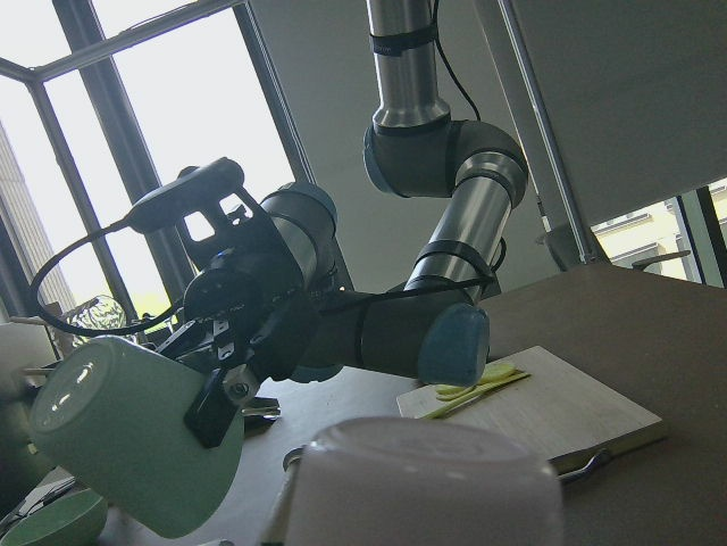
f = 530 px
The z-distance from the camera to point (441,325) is 0.42 metres.
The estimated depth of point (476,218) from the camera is 0.59 metres.
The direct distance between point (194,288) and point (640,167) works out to 2.62 metres.
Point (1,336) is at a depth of 1.04 metres.
